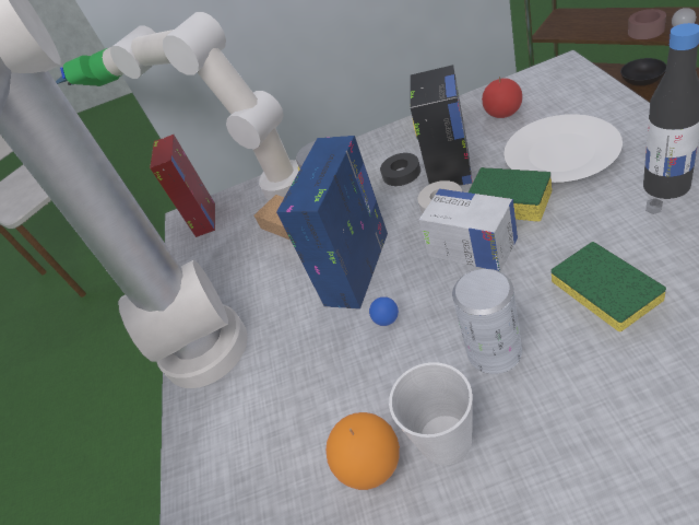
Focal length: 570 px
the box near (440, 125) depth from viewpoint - 85.7 cm.
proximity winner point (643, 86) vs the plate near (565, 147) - The plate near (565, 147).
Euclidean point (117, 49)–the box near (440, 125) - 62.8 cm.
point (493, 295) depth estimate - 60.6 cm.
